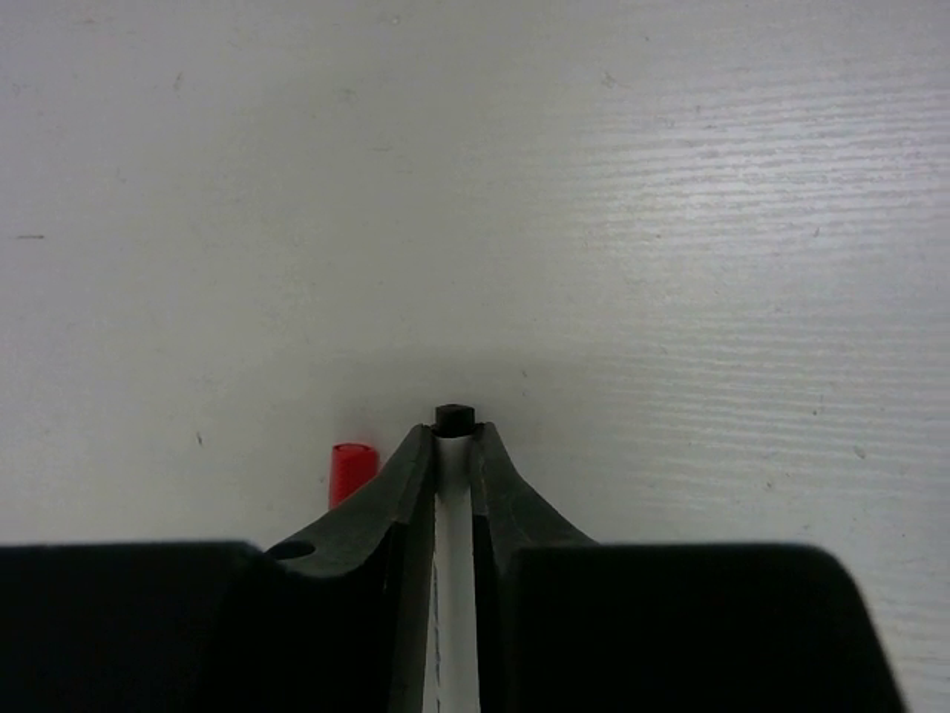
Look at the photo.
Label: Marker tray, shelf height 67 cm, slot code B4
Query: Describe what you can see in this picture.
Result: Two dark gripper fingers reach in from the bottom of the picture, with a slim white stick-like object with a black end between them. The end of a red tube-shaped object shows beside the left finger. The rest of the view is a pale, lightly marked surface with light shining on its right side.
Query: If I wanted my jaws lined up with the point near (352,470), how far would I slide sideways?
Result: Left 2.7 cm.
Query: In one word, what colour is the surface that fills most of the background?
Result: White
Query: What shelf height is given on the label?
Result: 67 cm
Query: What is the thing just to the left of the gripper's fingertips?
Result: It is the rounded end of a red, tube-shaped object, partly hidden by the gripper.
